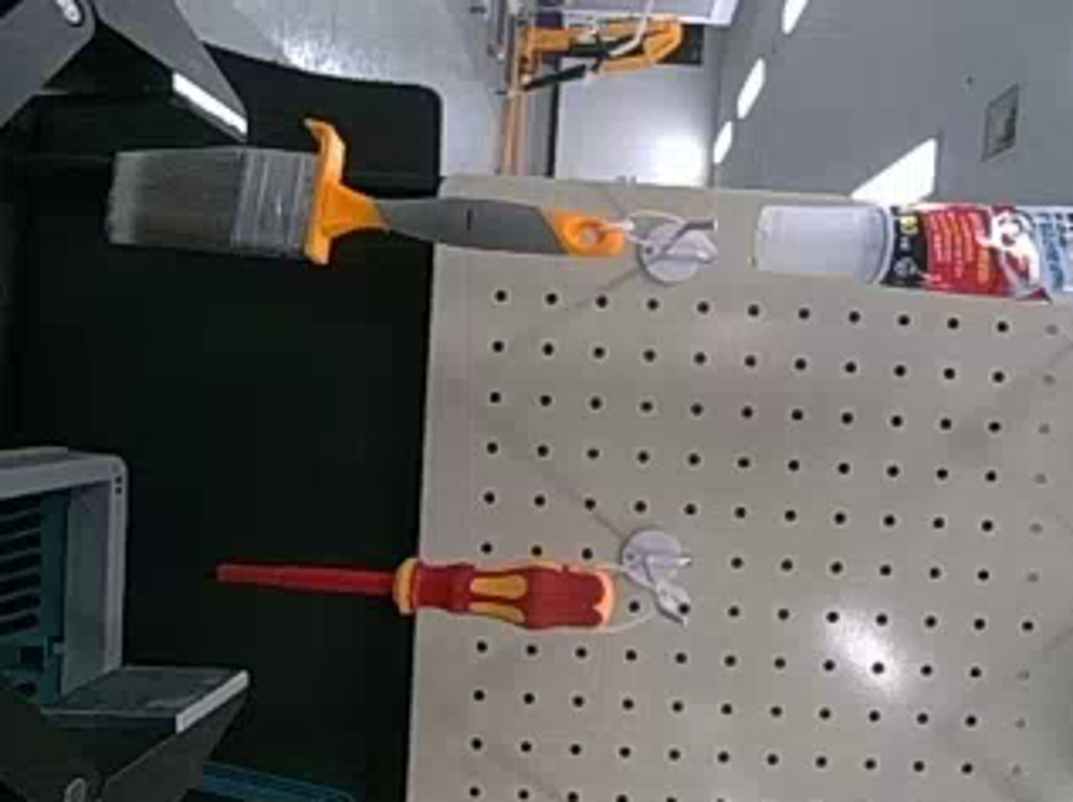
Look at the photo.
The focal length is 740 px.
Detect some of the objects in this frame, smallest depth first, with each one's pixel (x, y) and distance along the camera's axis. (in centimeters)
1. orange handled paintbrush: [231, 201], 32.9 cm
2. red screwdriver: [533, 593], 33.3 cm

